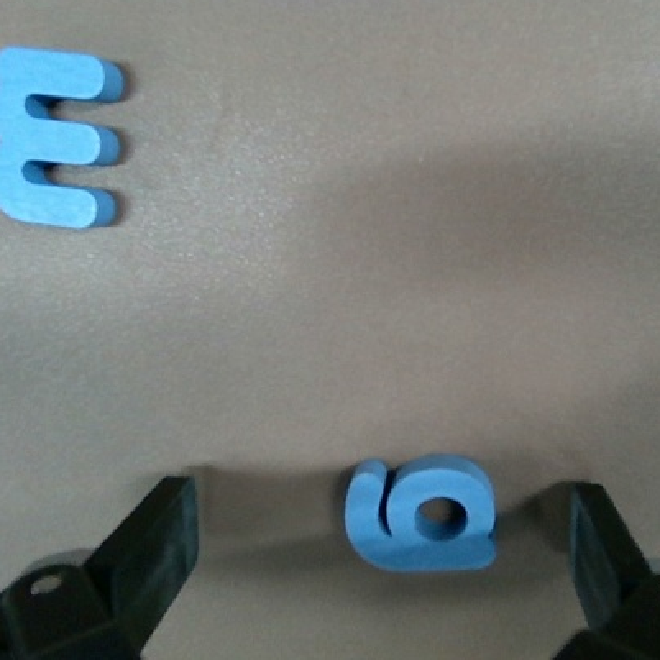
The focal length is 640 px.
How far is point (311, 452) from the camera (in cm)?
14.7
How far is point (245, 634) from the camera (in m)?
0.153
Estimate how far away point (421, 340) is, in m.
0.144
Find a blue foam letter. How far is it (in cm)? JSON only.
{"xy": [391, 532], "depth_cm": 14.1}
